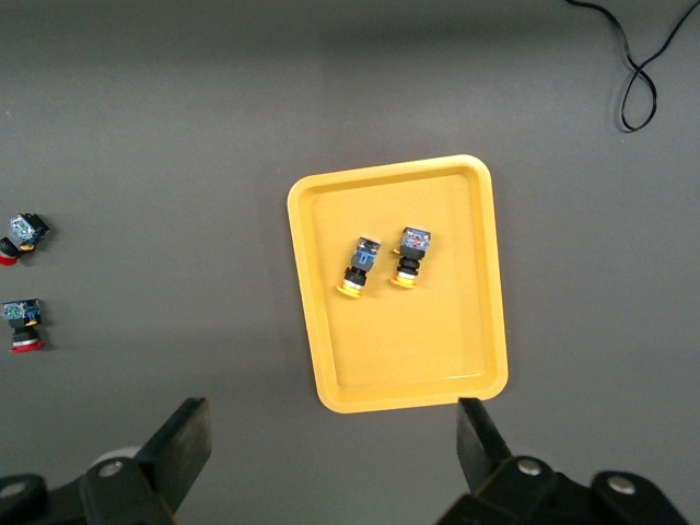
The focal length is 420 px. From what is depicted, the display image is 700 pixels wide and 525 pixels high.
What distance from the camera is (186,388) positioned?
0.646m

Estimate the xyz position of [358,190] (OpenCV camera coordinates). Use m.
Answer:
(0.007, -0.099, 0.575)

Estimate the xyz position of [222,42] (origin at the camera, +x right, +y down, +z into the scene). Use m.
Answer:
(-0.175, -0.297, 0.562)

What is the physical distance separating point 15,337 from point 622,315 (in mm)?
878

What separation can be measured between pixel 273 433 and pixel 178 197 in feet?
1.246

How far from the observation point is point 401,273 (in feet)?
1.832

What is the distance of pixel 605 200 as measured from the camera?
55.6 centimetres

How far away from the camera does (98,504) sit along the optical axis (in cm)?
9.0

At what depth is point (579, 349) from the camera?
59.0 cm

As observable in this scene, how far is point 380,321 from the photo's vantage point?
1.982 feet

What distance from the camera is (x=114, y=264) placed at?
62.3 centimetres

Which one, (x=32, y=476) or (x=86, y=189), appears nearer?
(x=32, y=476)

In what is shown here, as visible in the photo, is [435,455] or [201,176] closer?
[201,176]

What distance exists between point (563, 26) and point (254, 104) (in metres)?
0.410

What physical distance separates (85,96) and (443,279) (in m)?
0.561

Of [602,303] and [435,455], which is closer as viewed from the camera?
[602,303]

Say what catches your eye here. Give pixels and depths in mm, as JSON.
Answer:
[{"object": "yellow tray", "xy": [406, 349], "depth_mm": 609}]

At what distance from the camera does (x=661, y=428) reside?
600mm
